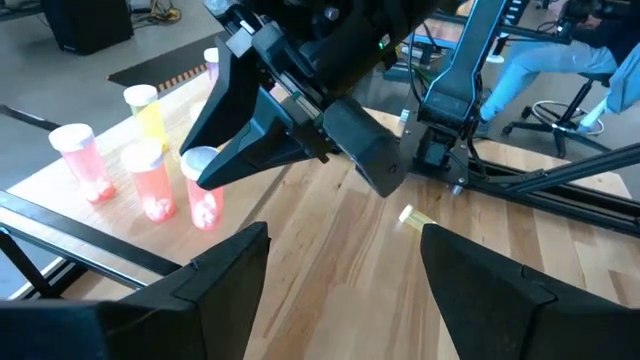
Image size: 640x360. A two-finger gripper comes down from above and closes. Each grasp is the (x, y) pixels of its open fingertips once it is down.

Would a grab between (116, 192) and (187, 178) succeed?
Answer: Yes

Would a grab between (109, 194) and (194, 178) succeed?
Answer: Yes

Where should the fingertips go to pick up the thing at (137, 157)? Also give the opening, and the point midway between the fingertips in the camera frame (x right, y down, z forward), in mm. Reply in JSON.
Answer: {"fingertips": [[118, 196], [185, 176]], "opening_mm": 48, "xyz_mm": [-128, 3, 246]}

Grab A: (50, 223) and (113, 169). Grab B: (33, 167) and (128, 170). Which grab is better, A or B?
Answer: B

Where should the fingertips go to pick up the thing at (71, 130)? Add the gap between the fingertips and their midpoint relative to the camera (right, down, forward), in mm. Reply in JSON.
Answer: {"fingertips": [[50, 175], [118, 153]], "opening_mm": 48, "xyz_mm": [-189, -15, 257]}

